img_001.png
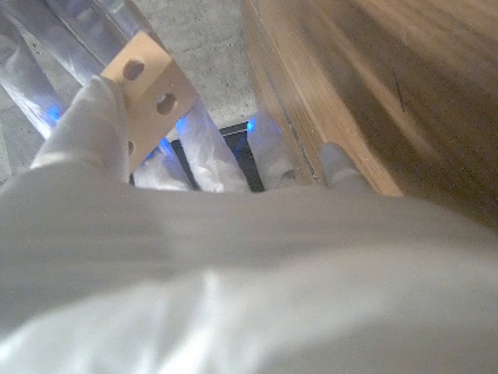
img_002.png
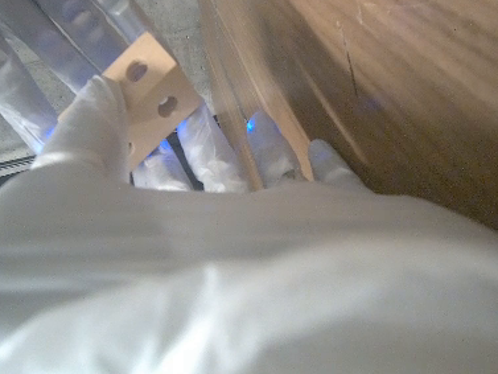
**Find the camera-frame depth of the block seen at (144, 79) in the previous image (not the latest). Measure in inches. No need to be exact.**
Its depth is about 5 inches.

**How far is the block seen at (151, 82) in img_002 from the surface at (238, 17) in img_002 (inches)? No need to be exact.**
Estimated: 11 inches.

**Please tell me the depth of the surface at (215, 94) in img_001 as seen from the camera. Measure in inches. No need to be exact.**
Depth: 34 inches.

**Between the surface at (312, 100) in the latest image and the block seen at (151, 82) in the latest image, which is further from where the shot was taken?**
The surface at (312, 100) in the latest image, by depth.

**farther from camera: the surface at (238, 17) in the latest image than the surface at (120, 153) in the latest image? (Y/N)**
Y

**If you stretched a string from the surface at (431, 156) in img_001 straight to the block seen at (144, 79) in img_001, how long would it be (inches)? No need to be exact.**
5 inches or so.

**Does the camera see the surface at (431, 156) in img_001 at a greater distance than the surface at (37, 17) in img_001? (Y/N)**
N

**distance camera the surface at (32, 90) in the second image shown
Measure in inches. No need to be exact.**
About 6 inches from the camera.

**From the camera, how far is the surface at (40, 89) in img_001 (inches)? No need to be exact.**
About 6 inches.

